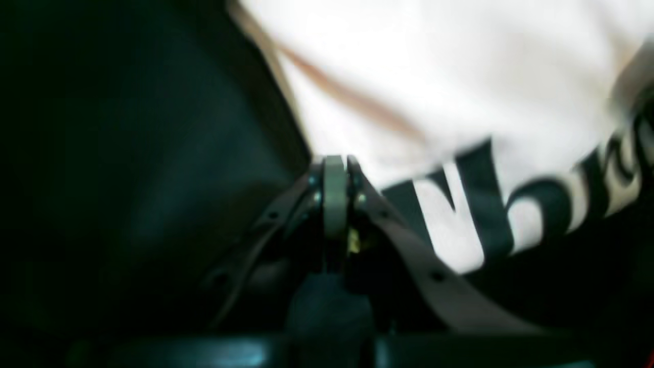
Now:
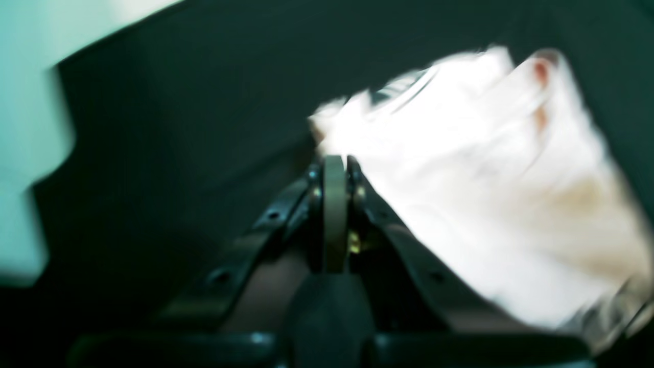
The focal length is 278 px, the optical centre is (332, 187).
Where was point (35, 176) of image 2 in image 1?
out of view
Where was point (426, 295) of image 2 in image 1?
on the gripper
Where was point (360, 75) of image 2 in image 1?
out of view
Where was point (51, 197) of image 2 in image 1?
out of view
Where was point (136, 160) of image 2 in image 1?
out of view
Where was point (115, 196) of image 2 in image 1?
out of view
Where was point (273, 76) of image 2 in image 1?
out of view
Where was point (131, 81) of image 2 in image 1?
out of view
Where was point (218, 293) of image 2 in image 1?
on the gripper
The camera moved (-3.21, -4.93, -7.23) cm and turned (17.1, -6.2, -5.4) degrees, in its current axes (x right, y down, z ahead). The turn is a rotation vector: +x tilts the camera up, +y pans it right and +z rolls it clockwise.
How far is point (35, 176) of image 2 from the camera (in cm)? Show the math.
Match in image 1: out of view, so can't triangulate
Depth by eye ≈ 27.2 cm
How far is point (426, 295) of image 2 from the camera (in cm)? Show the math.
Match in image 1: it moves with the camera, so can't triangulate
Depth by eye ≈ 5.7 cm
